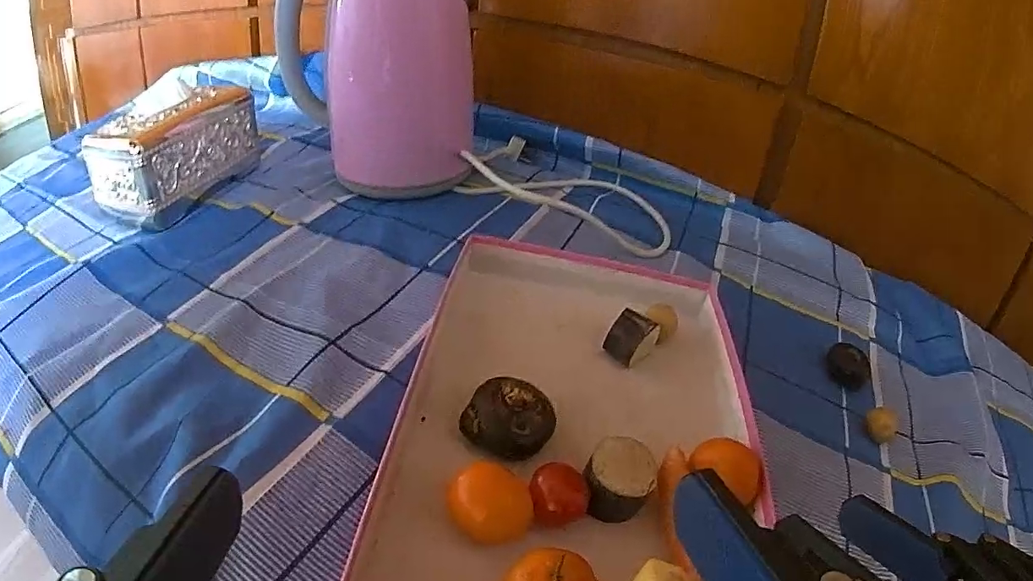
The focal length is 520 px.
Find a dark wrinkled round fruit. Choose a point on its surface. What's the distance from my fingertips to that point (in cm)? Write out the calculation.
Where the fingertips would meet: at (454, 452), depth: about 13.1 cm
Dark wrinkled round fruit: at (510, 416), depth: about 25.4 cm
Ahead = object depth - fingertip depth = 25.4 - 13.1 = 12.3 cm
Right of the fingertips: about 2.7 cm
Down from the fingertips: about 1.5 cm
Distance = sqrt(ahead^2 + right^2 + down^2) = sqrt(12.3^2 + 2.7^2 + 1.5^2) = 12.7 cm
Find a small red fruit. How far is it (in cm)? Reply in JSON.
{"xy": [556, 485], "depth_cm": 22.4}
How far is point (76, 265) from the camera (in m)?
0.386
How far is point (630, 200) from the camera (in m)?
0.513
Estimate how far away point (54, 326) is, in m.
0.320
